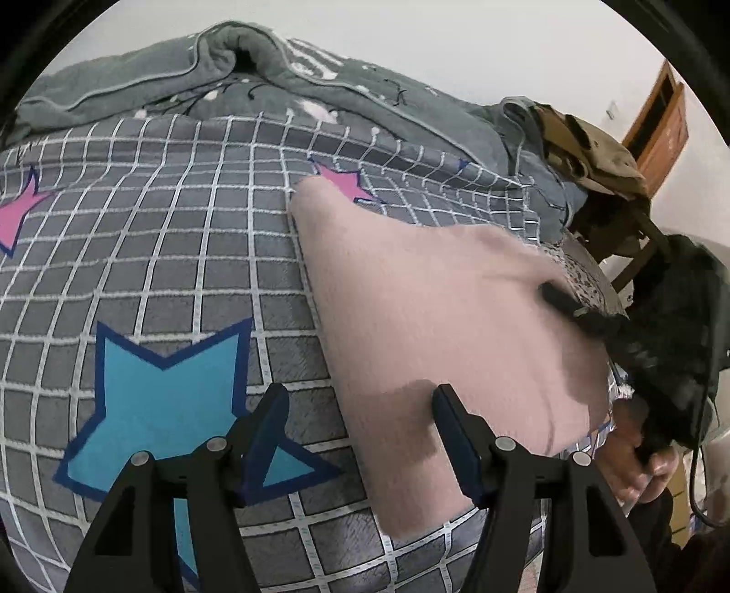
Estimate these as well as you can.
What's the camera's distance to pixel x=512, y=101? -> 42.0 cm
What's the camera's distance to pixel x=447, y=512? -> 10.7 cm
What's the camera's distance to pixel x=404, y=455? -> 11.9 cm
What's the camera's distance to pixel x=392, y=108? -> 37.4 cm
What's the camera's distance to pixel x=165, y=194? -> 22.6 cm
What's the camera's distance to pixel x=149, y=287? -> 16.1 cm
